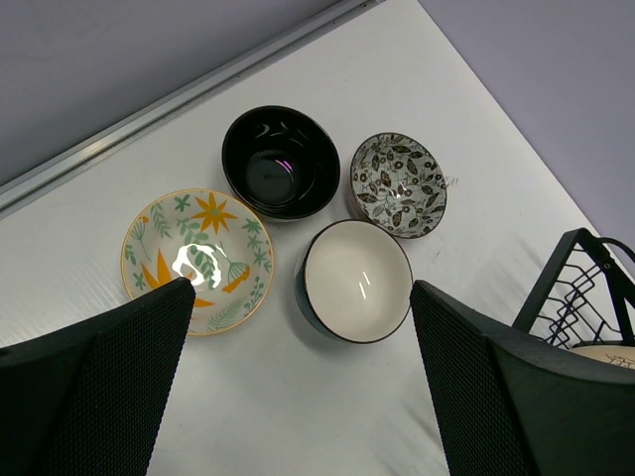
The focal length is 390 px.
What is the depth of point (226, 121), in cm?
41.1
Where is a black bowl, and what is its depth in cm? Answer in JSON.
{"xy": [281, 161], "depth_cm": 40.2}
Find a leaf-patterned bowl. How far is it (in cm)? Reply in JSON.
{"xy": [199, 235], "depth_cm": 35.6}
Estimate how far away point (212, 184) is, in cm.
39.2
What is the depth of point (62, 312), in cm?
32.0
